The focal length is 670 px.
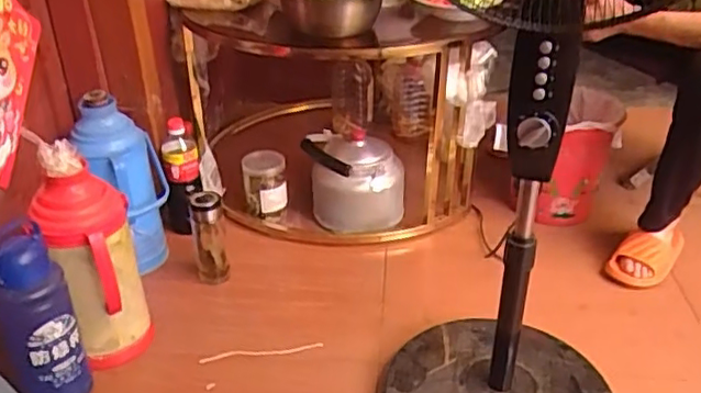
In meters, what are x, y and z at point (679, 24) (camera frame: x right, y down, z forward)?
(0.606, -0.316, 1.228)

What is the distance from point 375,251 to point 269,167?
290mm

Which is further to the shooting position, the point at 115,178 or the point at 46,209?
the point at 115,178

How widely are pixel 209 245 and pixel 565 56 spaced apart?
2.657ft

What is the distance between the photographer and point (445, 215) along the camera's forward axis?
59.37 inches

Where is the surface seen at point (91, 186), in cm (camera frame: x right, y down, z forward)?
(-39.9, -1.6, 103.0)

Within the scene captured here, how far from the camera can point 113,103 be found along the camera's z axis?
1.222 metres

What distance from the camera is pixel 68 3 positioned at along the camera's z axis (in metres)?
1.177

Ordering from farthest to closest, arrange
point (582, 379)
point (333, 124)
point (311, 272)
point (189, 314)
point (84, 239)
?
point (333, 124)
point (311, 272)
point (189, 314)
point (582, 379)
point (84, 239)

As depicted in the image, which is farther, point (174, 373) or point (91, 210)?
point (174, 373)

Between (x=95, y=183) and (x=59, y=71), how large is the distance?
11.73 inches

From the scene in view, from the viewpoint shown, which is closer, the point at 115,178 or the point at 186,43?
the point at 115,178

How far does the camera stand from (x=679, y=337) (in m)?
1.211

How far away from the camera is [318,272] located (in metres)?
1.389

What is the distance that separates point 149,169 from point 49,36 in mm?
290

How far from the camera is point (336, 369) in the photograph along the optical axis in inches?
45.21

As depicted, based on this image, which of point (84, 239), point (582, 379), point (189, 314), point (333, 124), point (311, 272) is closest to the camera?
point (84, 239)

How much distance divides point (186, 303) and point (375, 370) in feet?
1.266

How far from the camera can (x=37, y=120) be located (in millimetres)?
1208

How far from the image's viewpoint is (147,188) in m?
1.262

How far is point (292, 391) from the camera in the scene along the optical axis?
112.1 centimetres

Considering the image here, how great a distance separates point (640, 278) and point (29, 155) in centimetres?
116.7

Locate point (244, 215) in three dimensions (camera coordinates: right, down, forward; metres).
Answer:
(-0.235, 0.043, 1.478)
